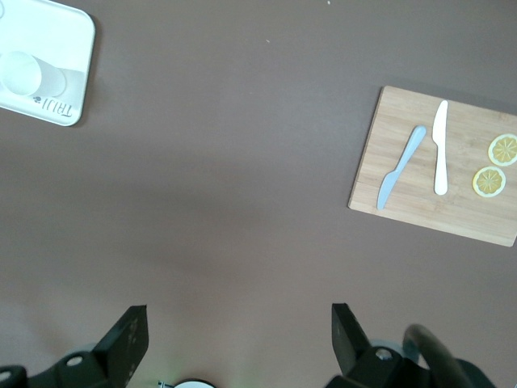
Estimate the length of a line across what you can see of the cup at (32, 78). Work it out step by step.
True size ≈ 6.7 cm
Edge pixels: (32, 95), (33, 56)
Size in the image = √((33 − 32)² + (95 − 56)²) = 39 px
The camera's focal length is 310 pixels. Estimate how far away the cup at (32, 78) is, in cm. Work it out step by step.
Distance from the camera = focal length × true size / size in the image = 310 × 6.7 / 39 = 53.3 cm
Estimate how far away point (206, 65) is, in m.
0.598
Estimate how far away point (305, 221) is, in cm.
64.0
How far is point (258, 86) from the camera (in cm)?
59.9
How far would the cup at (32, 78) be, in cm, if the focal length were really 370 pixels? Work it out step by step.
Distance from the camera = focal length × true size / size in the image = 370 × 6.7 / 39 = 63.6 cm
